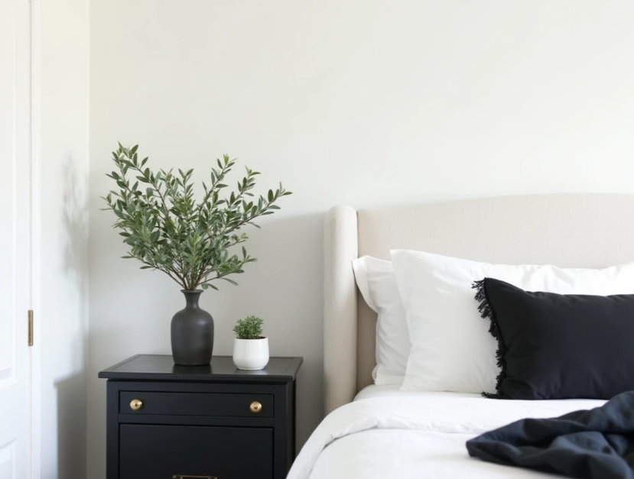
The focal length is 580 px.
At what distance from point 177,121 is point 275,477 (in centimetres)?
136

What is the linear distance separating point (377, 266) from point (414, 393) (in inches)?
20.2

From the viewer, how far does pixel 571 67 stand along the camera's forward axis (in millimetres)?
2199

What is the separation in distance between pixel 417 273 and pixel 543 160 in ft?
2.40

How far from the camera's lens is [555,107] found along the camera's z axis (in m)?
2.20

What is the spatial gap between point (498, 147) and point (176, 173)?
124 centimetres

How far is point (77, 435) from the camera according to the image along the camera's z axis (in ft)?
7.13

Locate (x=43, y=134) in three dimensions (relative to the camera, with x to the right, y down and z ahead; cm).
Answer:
(-91, -35, 195)

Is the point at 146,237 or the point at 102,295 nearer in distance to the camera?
the point at 146,237

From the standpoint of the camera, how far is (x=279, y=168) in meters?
2.24

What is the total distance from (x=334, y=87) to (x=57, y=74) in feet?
3.30

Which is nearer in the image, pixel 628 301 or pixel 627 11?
pixel 628 301

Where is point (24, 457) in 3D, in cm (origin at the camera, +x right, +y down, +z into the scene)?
(-92, 68, 182)

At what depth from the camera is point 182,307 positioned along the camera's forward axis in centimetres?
225

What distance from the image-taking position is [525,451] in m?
0.99

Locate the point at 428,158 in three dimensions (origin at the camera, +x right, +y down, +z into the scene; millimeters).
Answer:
(424, -308, 2209)

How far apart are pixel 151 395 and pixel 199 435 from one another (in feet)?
0.66

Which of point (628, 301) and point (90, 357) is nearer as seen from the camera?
point (628, 301)

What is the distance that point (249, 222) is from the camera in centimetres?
208

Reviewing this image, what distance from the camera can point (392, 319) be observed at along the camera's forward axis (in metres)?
1.99

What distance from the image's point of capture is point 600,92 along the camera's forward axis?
2189 mm
